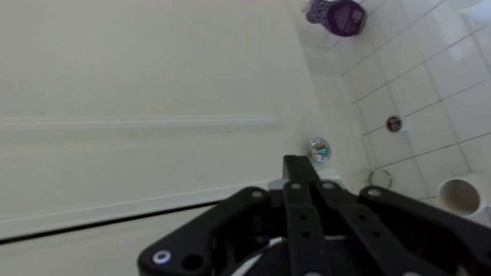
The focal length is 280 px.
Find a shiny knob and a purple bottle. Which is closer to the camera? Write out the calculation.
Shiny knob: pixel (318, 150), depth ≈ 34.5 cm
Purple bottle: pixel (345, 17), depth ≈ 83.5 cm
Comparison: 34.5 < 83.5
Answer: shiny knob
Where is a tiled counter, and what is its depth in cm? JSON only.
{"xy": [414, 73], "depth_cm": 74.9}
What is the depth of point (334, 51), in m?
0.986
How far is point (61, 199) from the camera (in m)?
0.215
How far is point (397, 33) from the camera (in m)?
0.785
